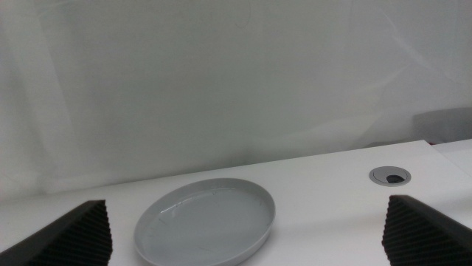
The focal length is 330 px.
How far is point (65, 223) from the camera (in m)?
0.094
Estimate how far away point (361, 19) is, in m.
0.554
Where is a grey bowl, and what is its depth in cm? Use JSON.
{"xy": [207, 222], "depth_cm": 45.4}
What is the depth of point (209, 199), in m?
0.508
